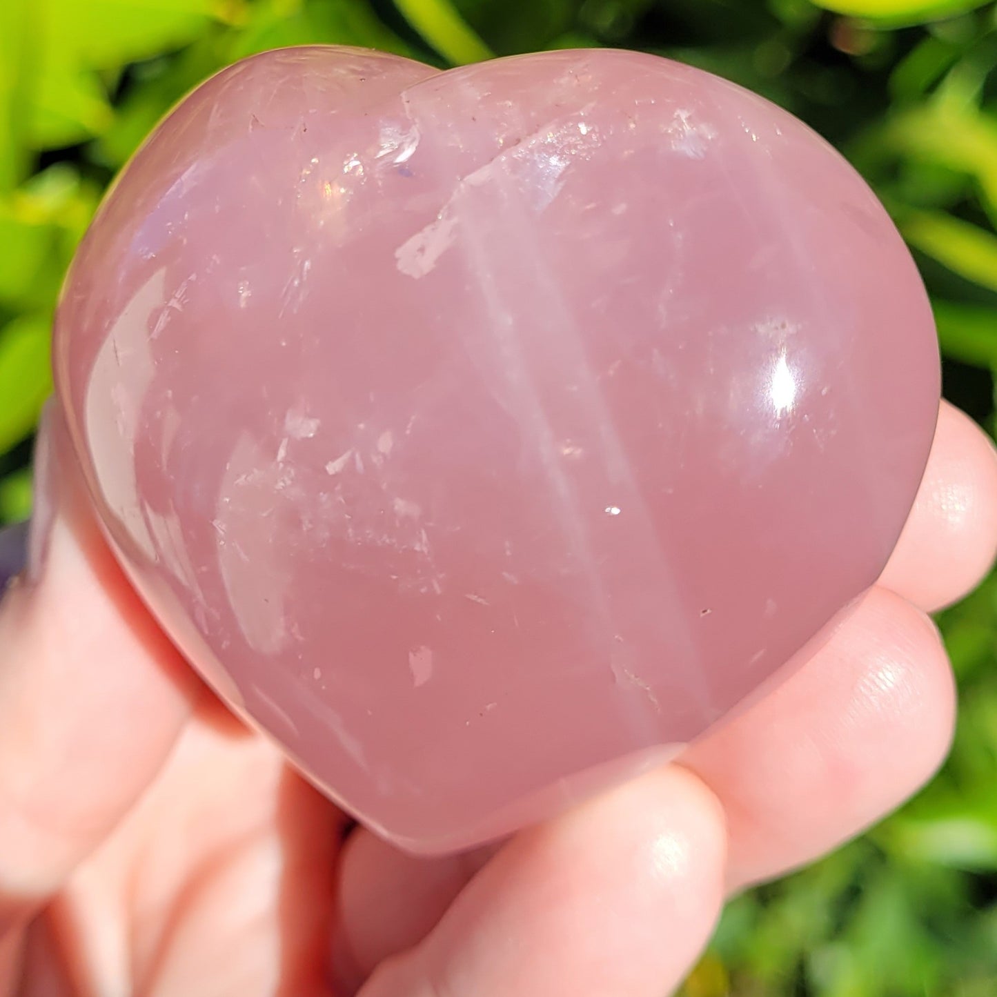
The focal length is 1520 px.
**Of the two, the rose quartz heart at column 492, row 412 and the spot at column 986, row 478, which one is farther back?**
the spot at column 986, row 478

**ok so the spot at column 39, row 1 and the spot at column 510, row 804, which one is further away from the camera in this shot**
the spot at column 39, row 1

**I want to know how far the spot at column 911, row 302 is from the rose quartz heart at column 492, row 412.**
~37 mm

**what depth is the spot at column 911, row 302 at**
~124 mm

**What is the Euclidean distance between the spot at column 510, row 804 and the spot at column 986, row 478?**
~70 mm

